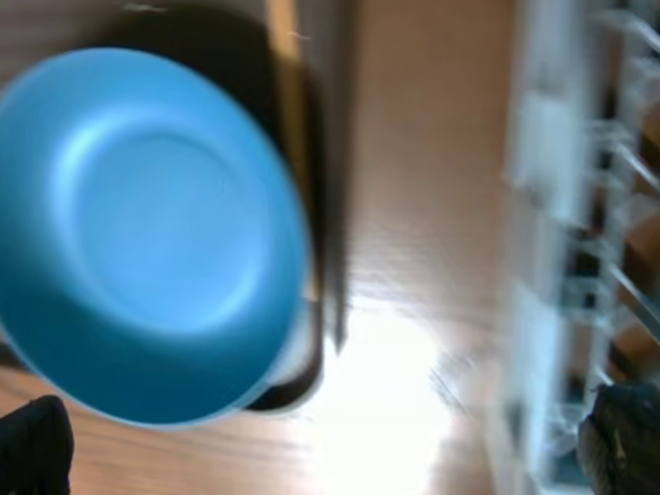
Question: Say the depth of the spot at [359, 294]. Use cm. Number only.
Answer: 29.9

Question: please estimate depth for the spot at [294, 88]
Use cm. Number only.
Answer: 27.6

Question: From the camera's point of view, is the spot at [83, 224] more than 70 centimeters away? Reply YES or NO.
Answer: NO

